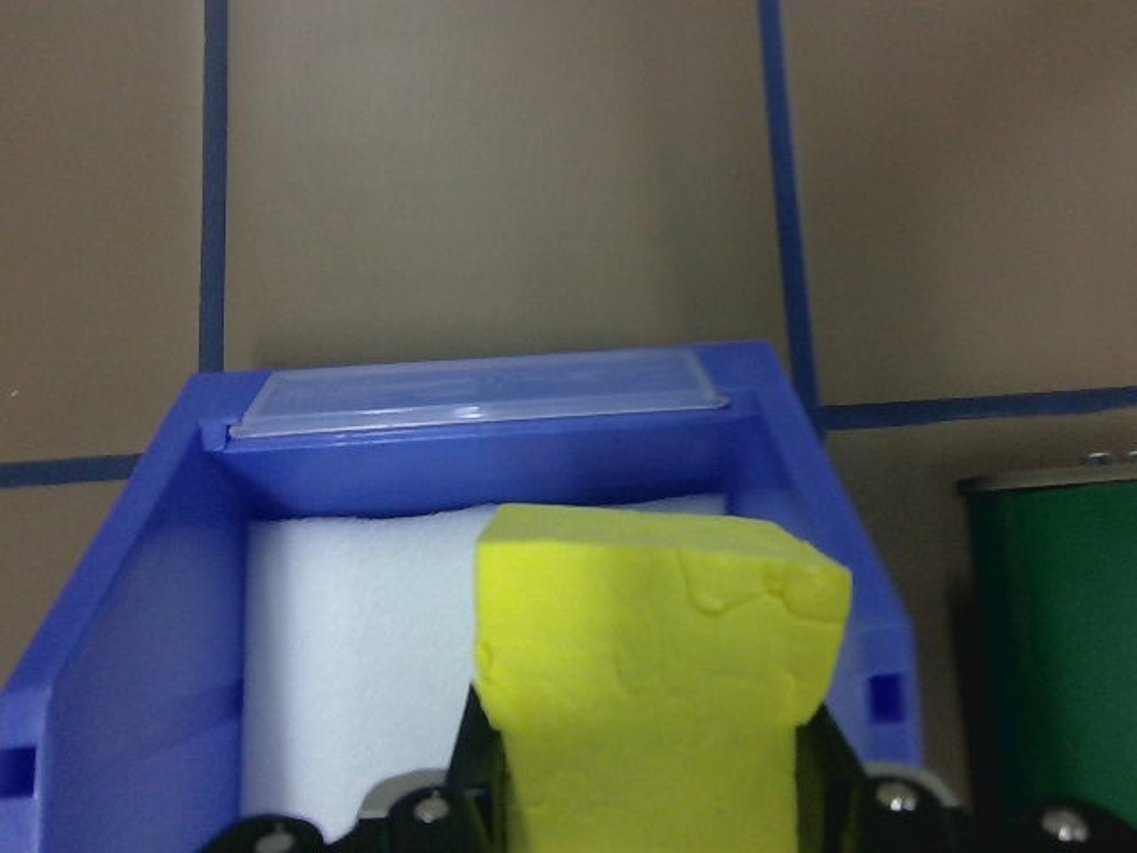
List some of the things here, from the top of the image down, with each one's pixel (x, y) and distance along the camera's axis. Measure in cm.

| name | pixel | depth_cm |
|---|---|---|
| green can | [1056, 551] | 25.3 |
| white foam pad | [359, 631] | 28.0 |
| blue plastic bin | [121, 718] | 20.8 |

